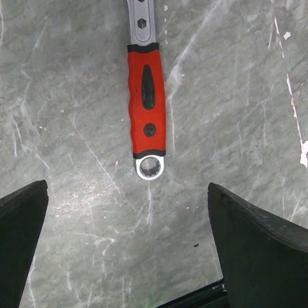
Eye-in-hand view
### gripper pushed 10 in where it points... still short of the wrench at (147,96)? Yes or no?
no

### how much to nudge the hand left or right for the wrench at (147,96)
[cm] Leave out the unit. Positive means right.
1.4

